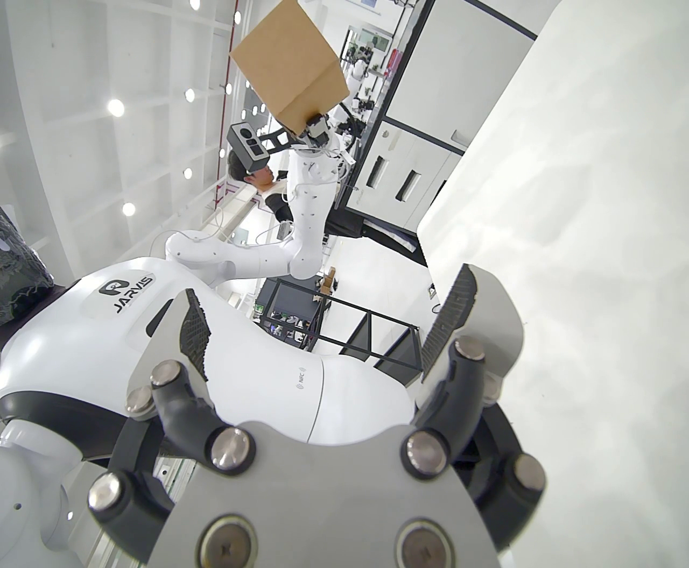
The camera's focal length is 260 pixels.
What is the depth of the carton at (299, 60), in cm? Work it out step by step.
Real size ≈ 8.1 cm
Edge pixels: (256, 92), (326, 41)
Size in the image = sqrt((326 - 256)^2 + (92 - 41)^2) = 87 px
Distance from the camera = focal length * real size / size in the image = 260 * 8.1 / 87 = 24.2 cm
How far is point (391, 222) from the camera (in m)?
1.115
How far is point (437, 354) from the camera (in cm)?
8.7
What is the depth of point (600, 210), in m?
0.277
